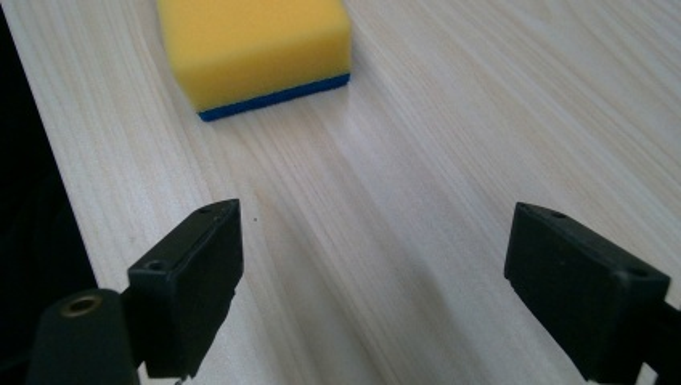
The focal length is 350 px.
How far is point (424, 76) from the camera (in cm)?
16.5
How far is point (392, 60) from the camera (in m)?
0.168
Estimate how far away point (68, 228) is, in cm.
22.8
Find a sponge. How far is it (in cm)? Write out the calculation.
Location: (259, 52)
Endpoints: (169, 60), (349, 60)
Span in the image = 349 - 169 = 180 px
True span: about 6.9 cm
Distance from the camera = focal length * true span / span in the image = 350 * 6.9 / 180 = 13.4 cm
